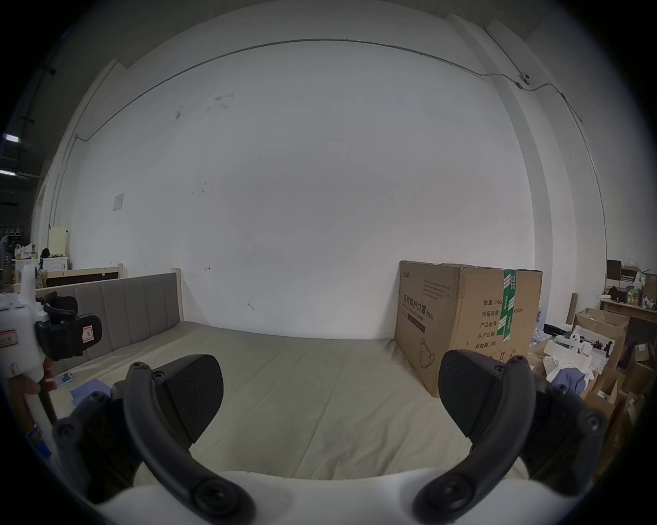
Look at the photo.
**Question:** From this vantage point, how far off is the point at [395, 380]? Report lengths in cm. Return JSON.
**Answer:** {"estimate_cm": 68.9}

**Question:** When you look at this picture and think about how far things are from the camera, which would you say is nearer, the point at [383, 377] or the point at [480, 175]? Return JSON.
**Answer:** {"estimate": "point at [383, 377]"}

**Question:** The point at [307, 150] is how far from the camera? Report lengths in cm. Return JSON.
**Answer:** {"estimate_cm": 112.3}

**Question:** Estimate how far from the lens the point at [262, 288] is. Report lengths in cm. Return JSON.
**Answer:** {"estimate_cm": 115.9}

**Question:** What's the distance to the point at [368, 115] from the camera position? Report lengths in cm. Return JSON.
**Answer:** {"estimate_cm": 110.0}

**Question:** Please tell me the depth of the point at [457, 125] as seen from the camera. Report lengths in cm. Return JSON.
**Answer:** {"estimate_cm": 106.7}

